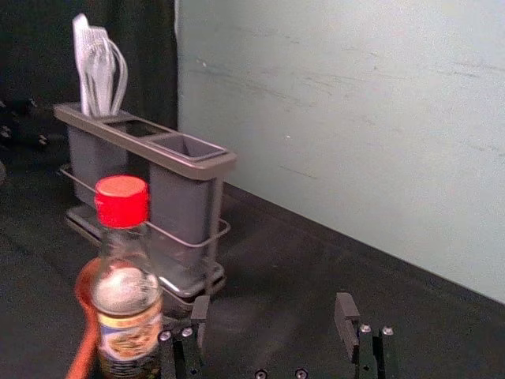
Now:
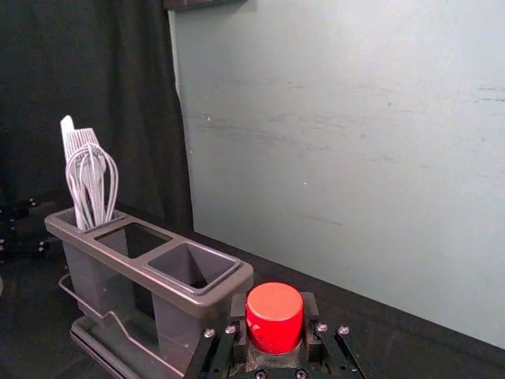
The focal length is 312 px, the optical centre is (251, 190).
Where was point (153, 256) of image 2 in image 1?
[155, 138]
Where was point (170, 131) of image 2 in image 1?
[164, 71]
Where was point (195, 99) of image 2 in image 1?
[192, 42]
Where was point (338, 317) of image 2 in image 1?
[302, 236]
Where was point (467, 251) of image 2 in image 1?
[420, 210]
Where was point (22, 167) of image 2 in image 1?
[13, 82]
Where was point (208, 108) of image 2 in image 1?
[205, 53]
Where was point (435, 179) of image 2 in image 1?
[404, 143]
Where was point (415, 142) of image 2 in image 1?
[391, 107]
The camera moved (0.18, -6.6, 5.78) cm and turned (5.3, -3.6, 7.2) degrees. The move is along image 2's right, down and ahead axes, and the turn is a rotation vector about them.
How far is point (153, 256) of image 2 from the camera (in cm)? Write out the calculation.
In image 1: (155, 138)
Lens distortion: small
Corrected for the turn = (155, 138) rotated by (-5.3, 3.6, -7.2) degrees = (173, 179)
Shift in y = 179 - 256 = -77 px
Pixels from centre = 179 - 190 = -11 px
Depth = (focal length · move down - pixels from centre · move ahead) / shift = (312 · (-6.6) - (-11) · 5.78) / (-77) = (-2059.2 - (-63.58)) / (-77) = -1995.62 / (-77) = 25.9 cm
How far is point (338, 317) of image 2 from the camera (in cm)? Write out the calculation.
In image 1: (302, 236)
Lens distortion: small
Corrected for the turn = (302, 236) rotated by (-5.3, 3.6, -7.2) degrees = (331, 258)
Shift in y = 258 - 317 = -59 px
Pixels from centre = 258 - 190 = 68 px
Depth = (focal length · move down - pixels from centre · move ahead) / shift = (312 · (-6.6) - 68 · 5.78) / (-59) = (-2059.2 - 393.04) / (-59) = -2452.24 / (-59) = 41.6 cm
